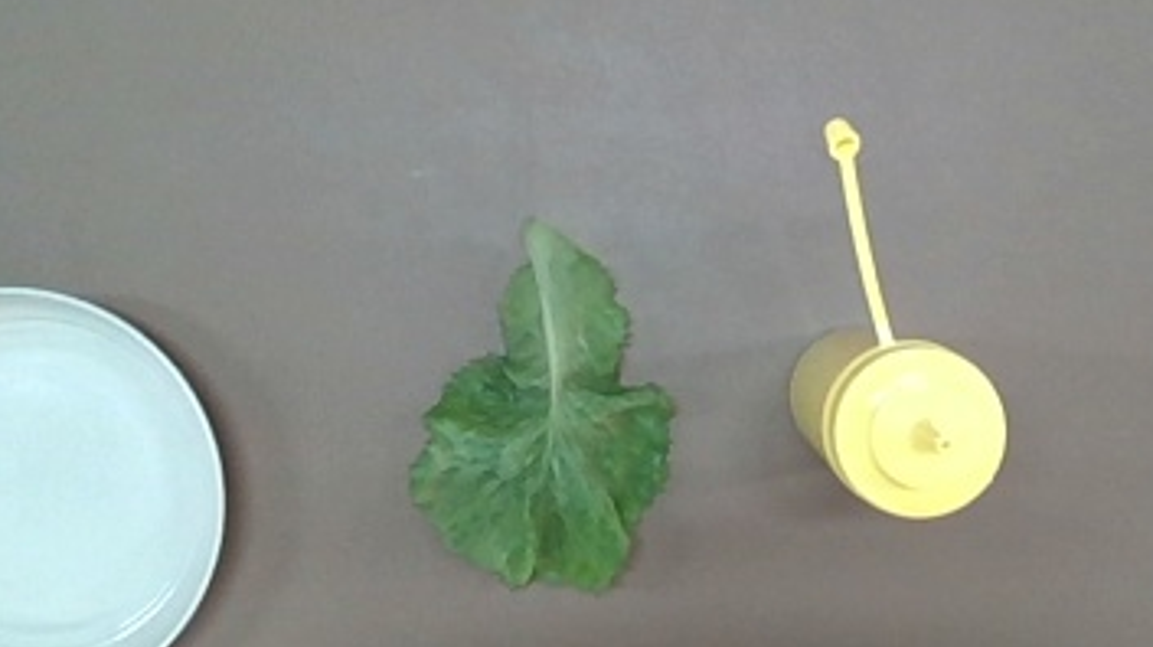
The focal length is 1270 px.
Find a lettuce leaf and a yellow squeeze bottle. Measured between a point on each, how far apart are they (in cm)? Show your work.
Lettuce leaf: at (540, 472), depth ~ 59.3 cm
Yellow squeeze bottle: at (909, 423), depth ~ 43.8 cm
Gap in the image plane ~ 14.8 cm
Depth gap = 59.3 - 43.8 = 15.5 cm
Distance = sqrt(gap in the image plane**2 + depth gap**2) = sqrt(14.8**2 + 15.5**2) = 21.4 cm
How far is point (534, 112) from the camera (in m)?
0.604
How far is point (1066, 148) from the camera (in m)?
0.606
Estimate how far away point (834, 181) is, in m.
0.606
